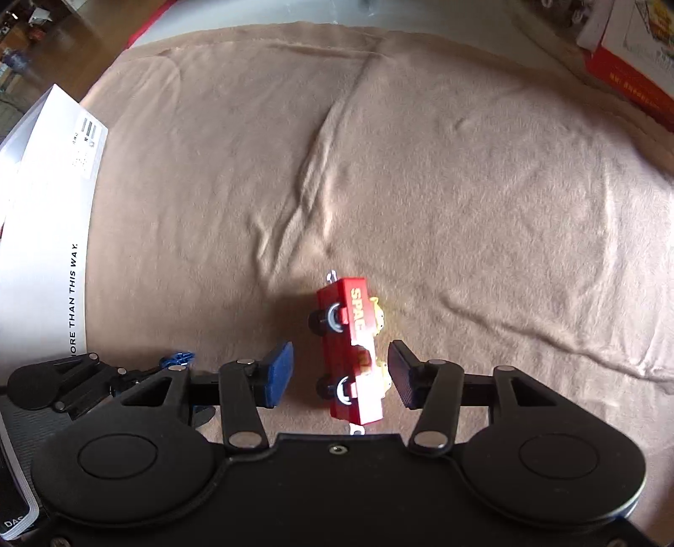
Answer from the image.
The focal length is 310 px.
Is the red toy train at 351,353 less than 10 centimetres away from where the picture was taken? no
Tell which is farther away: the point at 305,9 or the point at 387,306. the point at 305,9
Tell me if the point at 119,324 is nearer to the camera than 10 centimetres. no
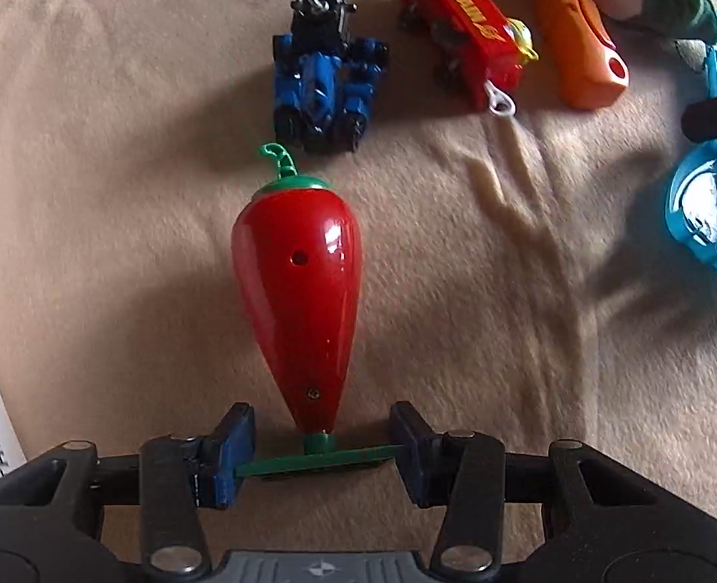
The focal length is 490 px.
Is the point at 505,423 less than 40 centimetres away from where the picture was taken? yes
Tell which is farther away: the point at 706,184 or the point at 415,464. the point at 706,184
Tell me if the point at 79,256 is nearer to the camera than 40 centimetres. yes
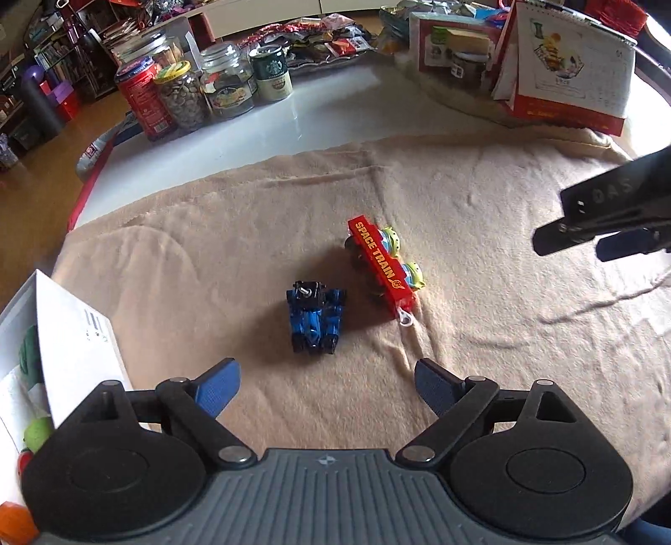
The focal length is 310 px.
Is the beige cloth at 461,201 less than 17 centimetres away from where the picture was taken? no
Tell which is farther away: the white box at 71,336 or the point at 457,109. the point at 457,109
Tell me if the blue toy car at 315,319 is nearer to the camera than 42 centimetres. yes
